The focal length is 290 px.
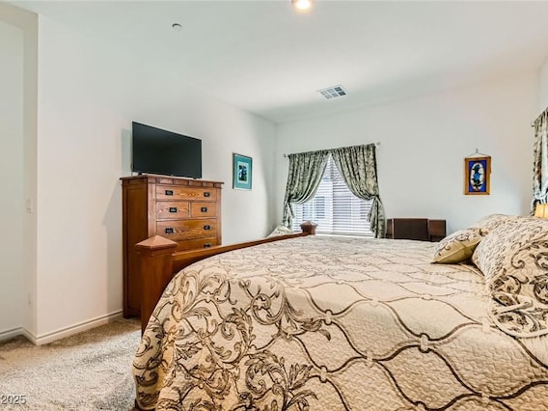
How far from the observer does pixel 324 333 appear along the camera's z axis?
95 centimetres

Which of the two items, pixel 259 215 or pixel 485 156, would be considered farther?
pixel 259 215

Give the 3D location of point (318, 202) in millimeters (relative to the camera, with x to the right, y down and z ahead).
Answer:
(757, -57, 4865)

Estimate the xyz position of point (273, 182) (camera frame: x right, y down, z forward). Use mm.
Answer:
(-9, -409, 5204)

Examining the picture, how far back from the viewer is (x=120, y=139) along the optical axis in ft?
9.57

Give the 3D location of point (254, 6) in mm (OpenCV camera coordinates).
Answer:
(-153, -1538, 2232)

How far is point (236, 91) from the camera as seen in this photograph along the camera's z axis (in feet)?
12.7

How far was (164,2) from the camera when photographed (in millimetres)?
2210

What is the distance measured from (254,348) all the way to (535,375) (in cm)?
81

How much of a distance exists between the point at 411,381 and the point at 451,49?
10.3 feet

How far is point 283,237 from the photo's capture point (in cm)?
265

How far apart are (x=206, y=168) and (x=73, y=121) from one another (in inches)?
63.8

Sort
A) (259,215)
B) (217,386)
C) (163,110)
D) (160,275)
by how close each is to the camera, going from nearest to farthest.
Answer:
1. (217,386)
2. (160,275)
3. (163,110)
4. (259,215)

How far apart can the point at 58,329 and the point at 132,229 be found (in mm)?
981

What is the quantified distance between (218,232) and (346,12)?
250 centimetres

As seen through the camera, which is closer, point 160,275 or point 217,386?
point 217,386

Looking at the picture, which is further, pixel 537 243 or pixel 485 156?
pixel 485 156

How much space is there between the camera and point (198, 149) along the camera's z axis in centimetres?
364

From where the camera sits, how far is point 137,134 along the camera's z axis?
2948 mm

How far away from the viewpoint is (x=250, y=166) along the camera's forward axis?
4.67m

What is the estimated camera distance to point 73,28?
2543 mm

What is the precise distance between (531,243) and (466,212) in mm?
3181

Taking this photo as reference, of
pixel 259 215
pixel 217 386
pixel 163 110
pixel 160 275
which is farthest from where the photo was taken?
pixel 259 215
